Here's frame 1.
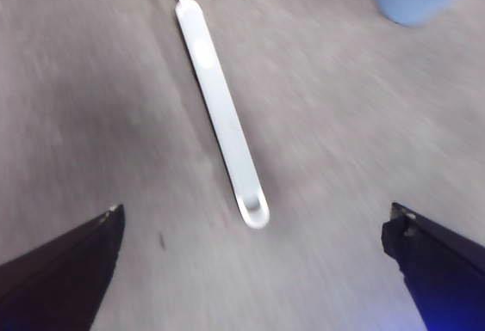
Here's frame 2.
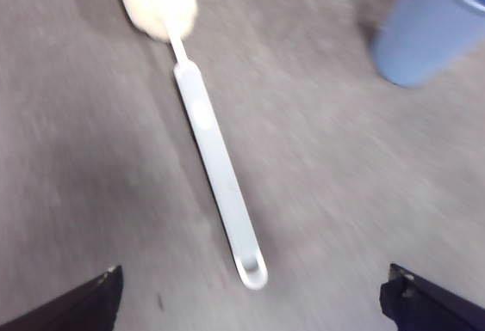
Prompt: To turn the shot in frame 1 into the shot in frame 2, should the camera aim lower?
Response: No

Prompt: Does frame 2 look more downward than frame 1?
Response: No

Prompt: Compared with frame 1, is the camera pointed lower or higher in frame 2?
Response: Higher

